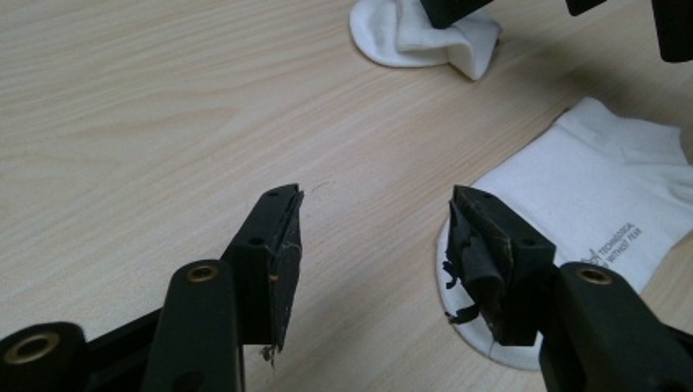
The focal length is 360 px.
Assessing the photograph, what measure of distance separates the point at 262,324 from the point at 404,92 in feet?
0.547

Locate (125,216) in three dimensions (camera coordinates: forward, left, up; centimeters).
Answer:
(13.5, 8.5, -0.8)

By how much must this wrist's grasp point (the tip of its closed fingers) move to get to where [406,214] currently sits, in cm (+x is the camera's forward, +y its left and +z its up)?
(4.3, -1.7, -0.1)

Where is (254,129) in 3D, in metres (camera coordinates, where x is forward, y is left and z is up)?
(0.168, 0.044, 0.032)

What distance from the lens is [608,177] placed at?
0.187 m

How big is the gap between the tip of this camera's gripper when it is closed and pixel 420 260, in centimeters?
4.3

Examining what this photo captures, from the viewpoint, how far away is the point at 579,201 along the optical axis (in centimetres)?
17.5

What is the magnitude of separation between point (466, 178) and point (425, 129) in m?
0.034

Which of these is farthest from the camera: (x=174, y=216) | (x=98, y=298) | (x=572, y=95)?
(x=572, y=95)

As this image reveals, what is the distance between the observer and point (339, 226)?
14.8 centimetres

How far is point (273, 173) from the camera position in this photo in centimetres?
15.7

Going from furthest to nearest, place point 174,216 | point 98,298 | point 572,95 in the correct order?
point 572,95 > point 174,216 > point 98,298

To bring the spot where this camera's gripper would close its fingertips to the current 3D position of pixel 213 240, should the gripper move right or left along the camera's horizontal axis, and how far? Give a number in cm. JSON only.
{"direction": "left", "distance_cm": 6.1}

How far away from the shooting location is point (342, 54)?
0.693ft

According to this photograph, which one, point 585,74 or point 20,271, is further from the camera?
point 585,74

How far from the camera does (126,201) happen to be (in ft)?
0.453

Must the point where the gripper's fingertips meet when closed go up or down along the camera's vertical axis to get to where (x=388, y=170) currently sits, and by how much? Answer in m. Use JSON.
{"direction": "up", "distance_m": 0.020}

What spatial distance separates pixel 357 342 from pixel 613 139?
0.617ft

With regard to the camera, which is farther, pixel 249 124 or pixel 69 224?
pixel 249 124

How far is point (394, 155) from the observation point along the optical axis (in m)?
0.174

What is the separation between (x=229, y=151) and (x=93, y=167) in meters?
0.054

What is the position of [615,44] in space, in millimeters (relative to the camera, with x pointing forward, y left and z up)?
(278, -212, 120)

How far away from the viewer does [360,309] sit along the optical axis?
5.13 inches

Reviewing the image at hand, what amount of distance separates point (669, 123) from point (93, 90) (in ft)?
1.101

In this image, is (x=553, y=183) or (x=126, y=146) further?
(x=553, y=183)

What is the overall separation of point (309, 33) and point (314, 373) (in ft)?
0.617

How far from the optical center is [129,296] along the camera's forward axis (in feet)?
0.393
